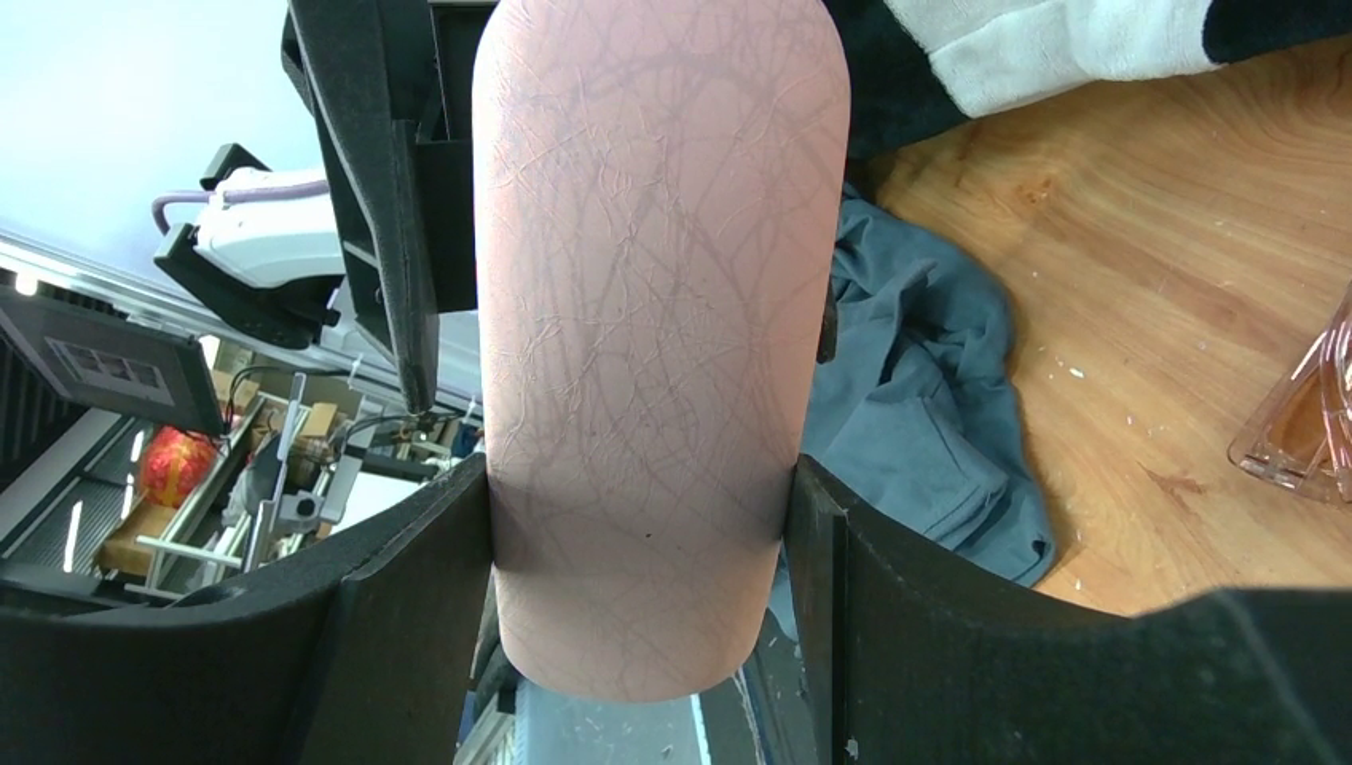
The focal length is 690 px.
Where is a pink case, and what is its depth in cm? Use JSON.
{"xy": [664, 107], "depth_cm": 9.8}
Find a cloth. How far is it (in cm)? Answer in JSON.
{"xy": [912, 431], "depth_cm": 34.4}
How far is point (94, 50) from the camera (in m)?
0.696
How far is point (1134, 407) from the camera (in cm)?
29.4
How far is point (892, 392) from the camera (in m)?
0.374
